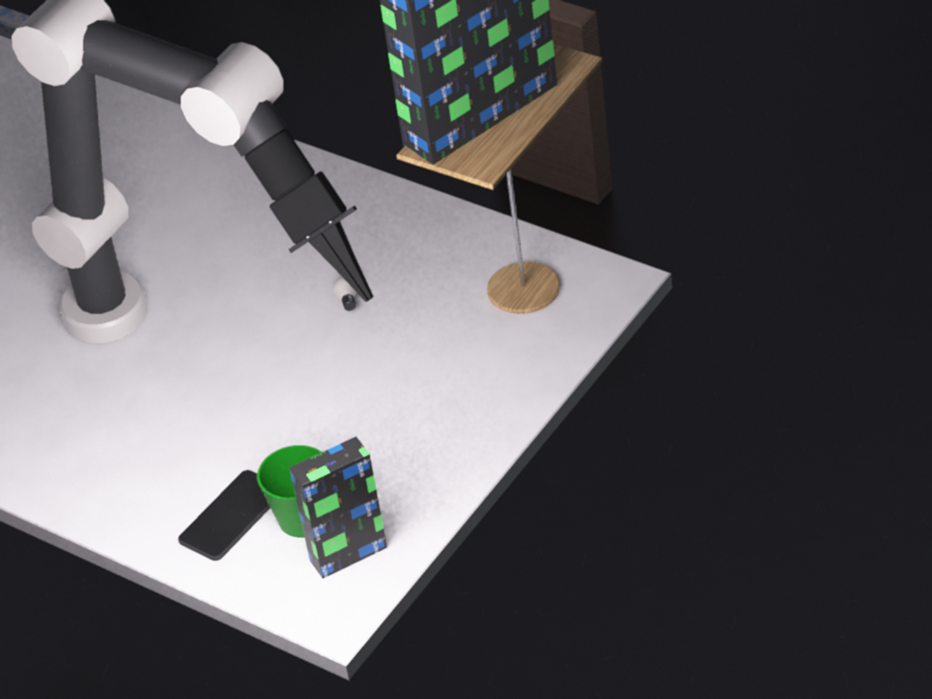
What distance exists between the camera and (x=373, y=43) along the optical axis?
5.677 meters

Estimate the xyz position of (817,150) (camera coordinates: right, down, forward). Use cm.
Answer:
(65.5, -37.0, 530.3)

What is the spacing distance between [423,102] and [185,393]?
1.819 feet

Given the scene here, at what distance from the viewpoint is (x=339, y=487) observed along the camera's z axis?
3.377 metres

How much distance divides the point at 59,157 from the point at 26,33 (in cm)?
21.4

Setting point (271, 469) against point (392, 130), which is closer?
point (271, 469)

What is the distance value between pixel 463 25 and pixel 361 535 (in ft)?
2.058

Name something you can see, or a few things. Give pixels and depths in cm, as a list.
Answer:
- phone (227, 518): 353.9 cm
- box (339, 507): 339.8 cm

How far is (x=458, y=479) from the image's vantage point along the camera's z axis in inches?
140.02

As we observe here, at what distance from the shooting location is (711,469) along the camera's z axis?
475.4 centimetres

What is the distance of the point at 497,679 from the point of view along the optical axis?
14.700 ft

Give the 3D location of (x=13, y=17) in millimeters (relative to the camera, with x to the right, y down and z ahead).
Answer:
(-814, -597, 5122)

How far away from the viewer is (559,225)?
5230 mm

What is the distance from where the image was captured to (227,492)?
357.0cm

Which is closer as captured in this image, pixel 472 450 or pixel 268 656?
pixel 472 450

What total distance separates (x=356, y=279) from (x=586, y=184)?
1804 millimetres

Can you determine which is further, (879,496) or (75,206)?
(879,496)

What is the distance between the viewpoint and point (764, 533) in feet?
15.220
